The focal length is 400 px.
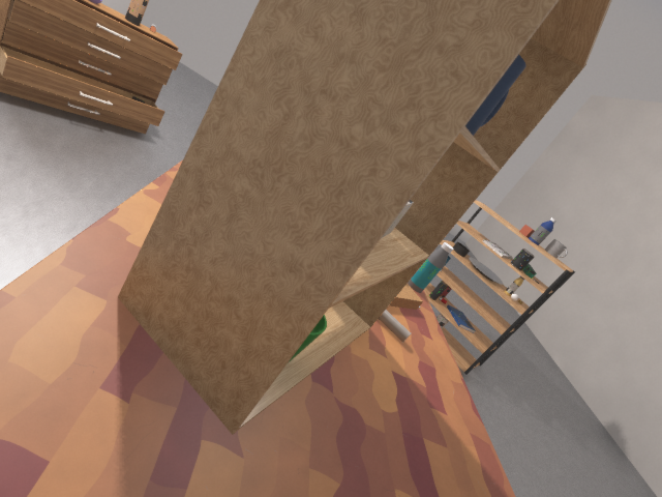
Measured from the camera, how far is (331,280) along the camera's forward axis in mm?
345

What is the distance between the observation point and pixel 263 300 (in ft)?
1.247

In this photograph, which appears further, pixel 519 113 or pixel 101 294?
pixel 519 113

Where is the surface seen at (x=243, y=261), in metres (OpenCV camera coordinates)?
(-0.085, 0.013, 0.386)

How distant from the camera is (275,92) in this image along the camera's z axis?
35.2 cm

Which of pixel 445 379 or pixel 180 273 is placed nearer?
pixel 180 273

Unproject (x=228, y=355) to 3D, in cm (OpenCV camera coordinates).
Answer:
(-10.6, 11.0, 40.7)

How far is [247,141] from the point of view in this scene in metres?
0.370

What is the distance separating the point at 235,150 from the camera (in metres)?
0.378

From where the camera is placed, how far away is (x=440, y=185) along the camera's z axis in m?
0.683

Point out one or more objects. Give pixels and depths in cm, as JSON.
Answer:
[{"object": "bottle", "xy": [430, 268], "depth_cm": 107.2}]

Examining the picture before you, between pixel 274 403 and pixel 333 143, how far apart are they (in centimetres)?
32.3

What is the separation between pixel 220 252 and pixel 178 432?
0.588ft

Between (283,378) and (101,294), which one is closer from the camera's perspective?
(101,294)

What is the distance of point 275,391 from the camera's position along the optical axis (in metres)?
0.491

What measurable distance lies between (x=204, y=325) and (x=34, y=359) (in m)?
0.150

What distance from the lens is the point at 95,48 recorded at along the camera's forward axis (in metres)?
2.021

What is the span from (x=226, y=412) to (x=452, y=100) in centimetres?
36.6
